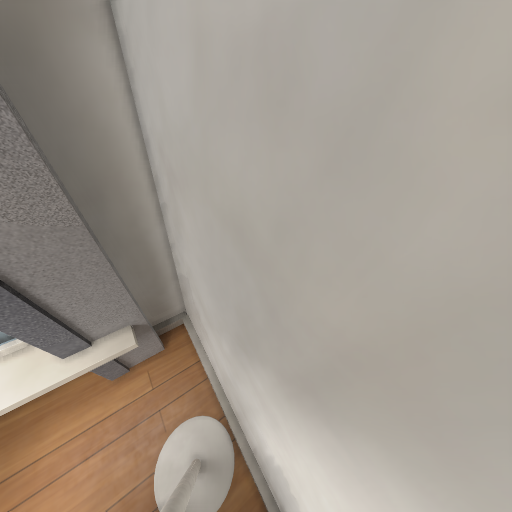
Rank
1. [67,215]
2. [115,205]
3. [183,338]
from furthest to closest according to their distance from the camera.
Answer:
[183,338]
[115,205]
[67,215]

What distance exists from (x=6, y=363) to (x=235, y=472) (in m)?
1.27

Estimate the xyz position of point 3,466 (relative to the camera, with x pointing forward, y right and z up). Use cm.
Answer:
(101.8, -131.1, -109.3)

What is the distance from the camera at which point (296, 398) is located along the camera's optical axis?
330 mm

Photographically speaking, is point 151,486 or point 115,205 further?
point 151,486

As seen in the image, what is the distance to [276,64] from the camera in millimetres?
146

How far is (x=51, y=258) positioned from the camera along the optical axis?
1.912 ft

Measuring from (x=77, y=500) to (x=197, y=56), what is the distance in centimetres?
184.3

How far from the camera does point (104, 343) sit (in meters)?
0.95

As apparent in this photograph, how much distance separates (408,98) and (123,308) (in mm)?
1115

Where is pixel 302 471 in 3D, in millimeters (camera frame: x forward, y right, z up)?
(445, 105, -488)

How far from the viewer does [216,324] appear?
70.4 centimetres

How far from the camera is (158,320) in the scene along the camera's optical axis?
147.4 cm

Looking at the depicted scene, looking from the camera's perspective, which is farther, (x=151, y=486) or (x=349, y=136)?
(x=151, y=486)

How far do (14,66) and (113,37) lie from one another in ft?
0.72

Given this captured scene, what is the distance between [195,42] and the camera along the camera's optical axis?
0.727 ft

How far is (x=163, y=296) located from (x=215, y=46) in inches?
52.59

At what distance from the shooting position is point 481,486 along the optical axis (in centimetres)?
12.7

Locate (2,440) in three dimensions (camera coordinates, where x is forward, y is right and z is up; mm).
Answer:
(1074, -1388, -1010)

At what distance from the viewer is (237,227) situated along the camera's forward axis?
29.4 cm

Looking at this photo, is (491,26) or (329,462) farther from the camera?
(329,462)

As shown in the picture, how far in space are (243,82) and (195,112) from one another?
5.20 inches

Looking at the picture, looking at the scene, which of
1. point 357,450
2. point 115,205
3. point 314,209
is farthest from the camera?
point 115,205
